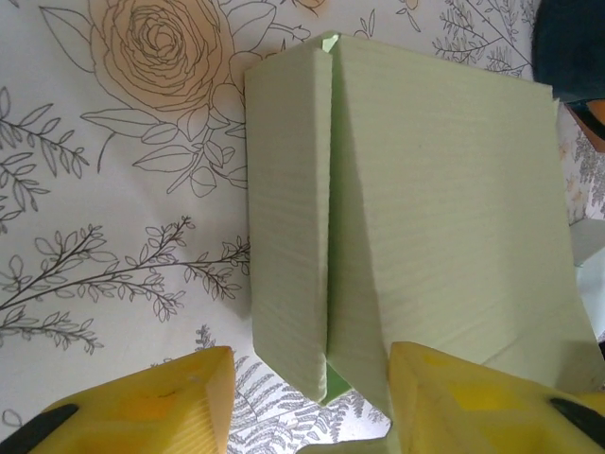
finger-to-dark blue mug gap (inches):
9.8
